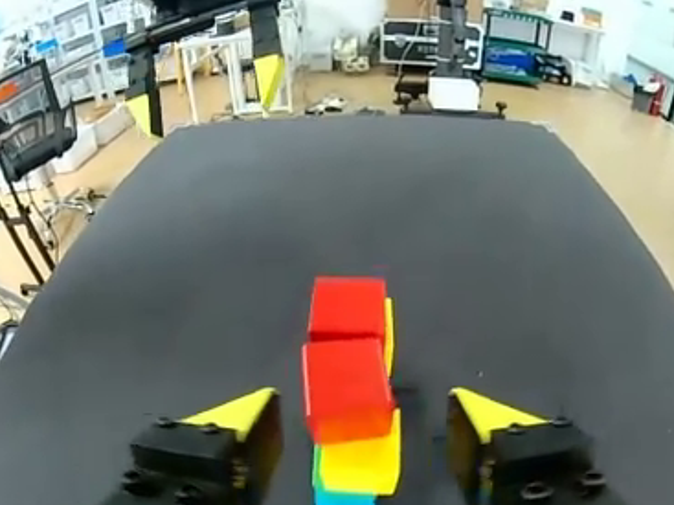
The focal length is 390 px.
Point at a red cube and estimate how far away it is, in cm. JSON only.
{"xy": [348, 386], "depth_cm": 12.9}
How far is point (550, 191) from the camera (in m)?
0.450
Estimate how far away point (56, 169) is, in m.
2.172
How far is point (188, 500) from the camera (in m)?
0.059
